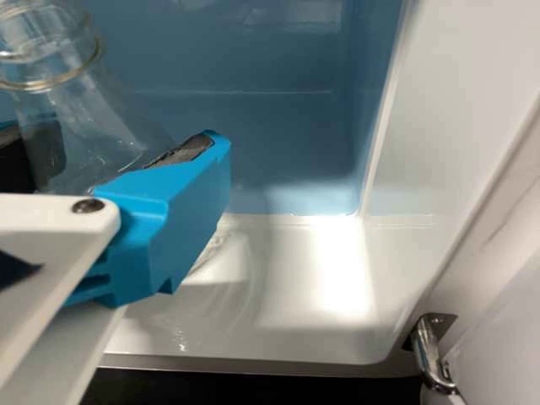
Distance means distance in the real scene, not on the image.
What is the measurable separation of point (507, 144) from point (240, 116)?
0.233 metres

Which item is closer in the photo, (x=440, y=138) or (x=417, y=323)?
(x=440, y=138)

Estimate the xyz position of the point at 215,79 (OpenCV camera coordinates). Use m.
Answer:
(-0.042, -0.102, 0.303)

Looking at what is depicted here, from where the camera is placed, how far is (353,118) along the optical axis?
0.247 m

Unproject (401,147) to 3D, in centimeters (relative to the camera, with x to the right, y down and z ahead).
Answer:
(5.3, -2.2, 14.5)

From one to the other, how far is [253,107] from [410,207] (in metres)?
0.191

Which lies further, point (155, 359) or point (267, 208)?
point (267, 208)

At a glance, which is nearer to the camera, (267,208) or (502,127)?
(502,127)

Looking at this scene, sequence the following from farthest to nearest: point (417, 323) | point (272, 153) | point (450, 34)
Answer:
point (272, 153) > point (417, 323) > point (450, 34)

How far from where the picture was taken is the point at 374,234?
184 millimetres

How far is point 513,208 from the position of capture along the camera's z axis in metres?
0.085

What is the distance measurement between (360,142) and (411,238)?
0.336ft

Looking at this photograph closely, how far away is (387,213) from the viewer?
16.1 cm

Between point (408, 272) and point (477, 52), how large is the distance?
7.6 cm

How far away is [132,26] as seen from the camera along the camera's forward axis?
276 mm

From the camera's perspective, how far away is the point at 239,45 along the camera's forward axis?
0.926ft

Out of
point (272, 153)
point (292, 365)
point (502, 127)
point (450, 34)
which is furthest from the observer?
point (272, 153)

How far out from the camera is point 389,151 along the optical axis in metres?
0.161

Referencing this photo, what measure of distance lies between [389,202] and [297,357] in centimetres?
8.1

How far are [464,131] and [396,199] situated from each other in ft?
0.196

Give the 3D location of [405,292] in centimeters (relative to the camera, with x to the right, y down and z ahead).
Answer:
(5.2, 3.3, 13.8)

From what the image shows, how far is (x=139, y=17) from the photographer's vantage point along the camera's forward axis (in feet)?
0.890

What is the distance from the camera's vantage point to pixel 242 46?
0.928 ft
